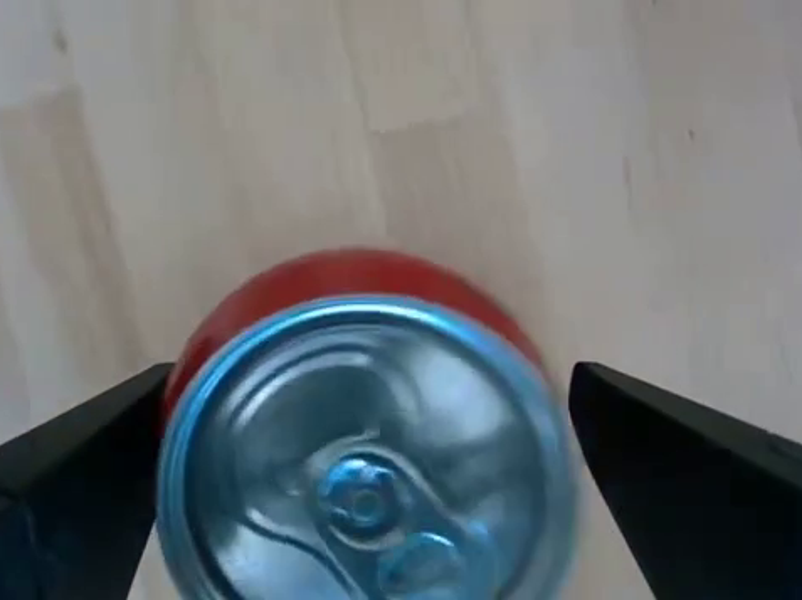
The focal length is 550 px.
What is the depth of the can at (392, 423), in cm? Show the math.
Actual size ≈ 6.4 cm
Endpoints: (168, 423), (562, 423)
Apparent size = 562 − 168 = 394 px
Depth = focal length × actual size / apparent size = 550 × 6.4 / 394 = 8.9 cm
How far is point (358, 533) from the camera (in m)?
0.091
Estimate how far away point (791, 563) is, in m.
0.063
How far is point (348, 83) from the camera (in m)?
0.187
